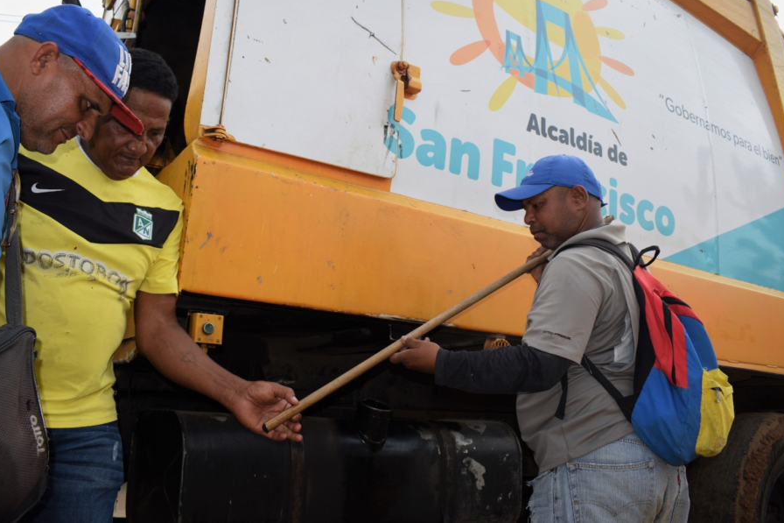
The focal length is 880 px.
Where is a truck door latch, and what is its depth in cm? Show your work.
Location: (404, 84)
Opposite edges: (398, 121), (408, 63)
Size in the image = √((408 - 398)² + (121 - 63)²) = 59 px
True size ≈ 16.3 cm
Distance = focal length × true size / size in the image = 880 × 16.3 / 59 = 243.1 cm
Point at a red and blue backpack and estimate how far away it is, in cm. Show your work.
Location: (668, 371)
Opposite edges: (631, 246), (695, 457)
Size in the image = √((695 - 631)² + (457 - 246)²) = 220 px
True size ≈ 54.0 cm
Distance = focal length × true size / size in the image = 880 × 54.0 / 220 = 216.0 cm
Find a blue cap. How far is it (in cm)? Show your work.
Location: (87, 51)
Opposite edges: (47, 9), (143, 131)
Size in the image = √((143 - 47)² + (131 - 9)²) = 155 px
True size ≈ 31.1 cm
Distance = focal length × true size / size in the image = 880 × 31.1 / 155 = 176.6 cm
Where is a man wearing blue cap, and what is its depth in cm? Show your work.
Location: (555, 354)
Opposite edges: (535, 163), (598, 521)
Size in the image = √((598 - 535)² + (521 - 163)²) = 364 px
True size ≈ 90.5 cm
Distance = focal length × true size / size in the image = 880 × 90.5 / 364 = 218.8 cm
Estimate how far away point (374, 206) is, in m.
2.32
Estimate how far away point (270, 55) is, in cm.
222.8
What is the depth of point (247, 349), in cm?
252.1
